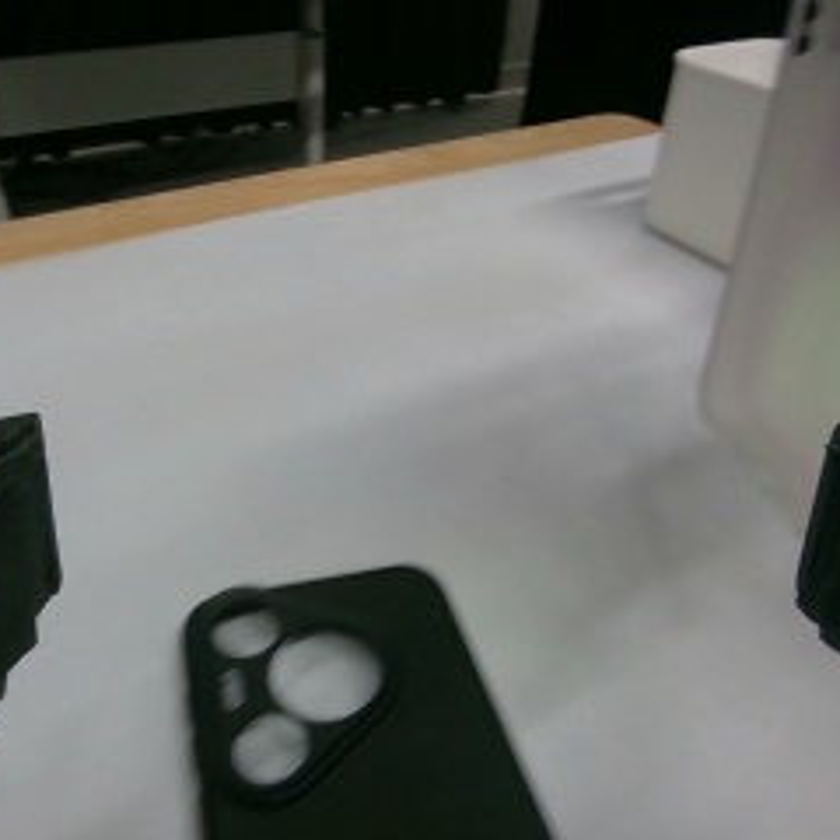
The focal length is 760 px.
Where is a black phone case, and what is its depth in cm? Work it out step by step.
Pixel: (351, 736)
Edges: (190, 703), (491, 703)
Span in the image = 491 - 190 = 301 px
Real span ~ 7.7 cm
Distance from the camera = focal length * real span / span in the image = 760 * 7.7 / 301 = 19.4 cm
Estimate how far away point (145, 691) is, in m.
0.205
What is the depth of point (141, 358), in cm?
32.7
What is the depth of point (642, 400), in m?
0.318
